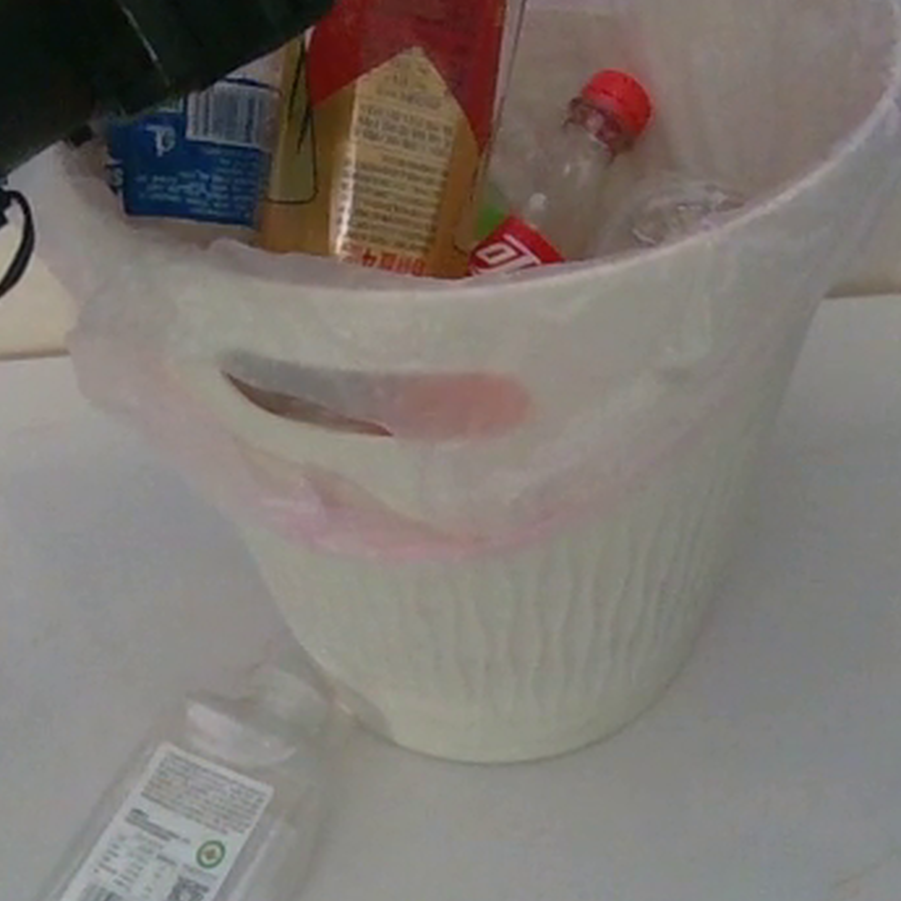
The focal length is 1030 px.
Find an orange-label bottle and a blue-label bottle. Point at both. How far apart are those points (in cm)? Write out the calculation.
Orange-label bottle: pixel (406, 126), depth ≈ 32.1 cm
Blue-label bottle: pixel (197, 152), depth ≈ 32.7 cm
Offset in the image plane ≈ 6.7 cm
Depth offset = 32.7 - 32.1 = 0.6 cm
Total distance = sqrt(offset in the image plane^2 + depth offset^2) = sqrt(6.7^2 + 0.6^2) = 6.7 cm
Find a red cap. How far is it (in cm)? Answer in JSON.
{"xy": [617, 100], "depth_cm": 41.6}
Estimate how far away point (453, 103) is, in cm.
31.9
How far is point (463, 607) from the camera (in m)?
0.368
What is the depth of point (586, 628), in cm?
39.1
